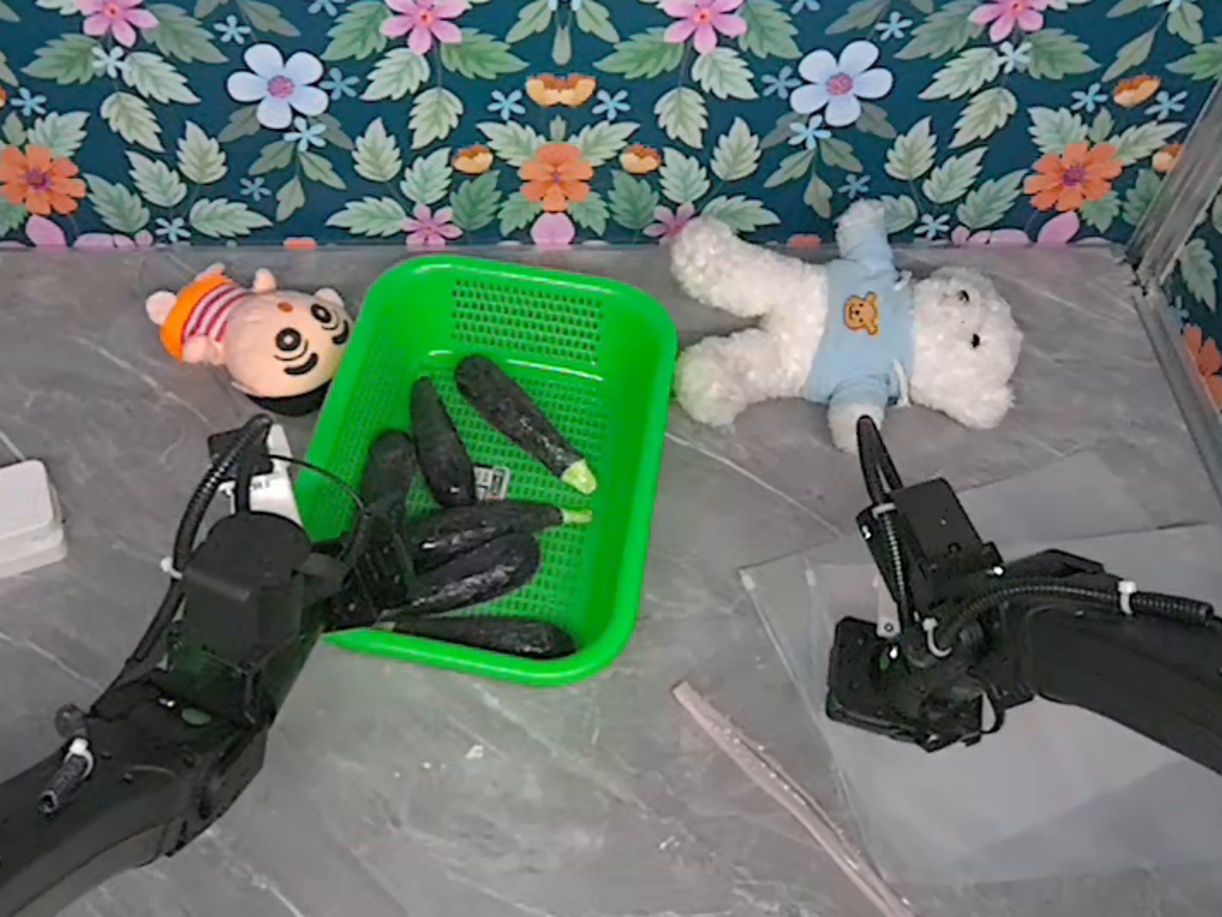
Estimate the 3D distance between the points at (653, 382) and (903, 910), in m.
0.42
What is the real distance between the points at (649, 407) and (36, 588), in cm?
50.6
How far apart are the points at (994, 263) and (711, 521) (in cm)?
43.6
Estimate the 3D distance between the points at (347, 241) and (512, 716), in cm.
52.5
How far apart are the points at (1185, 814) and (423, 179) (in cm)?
80.2
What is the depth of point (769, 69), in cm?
110.6
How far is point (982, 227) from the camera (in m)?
1.25
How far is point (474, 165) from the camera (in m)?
1.19
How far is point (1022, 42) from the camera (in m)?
1.09
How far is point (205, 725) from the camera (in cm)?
66.0
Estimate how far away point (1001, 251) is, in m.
1.25
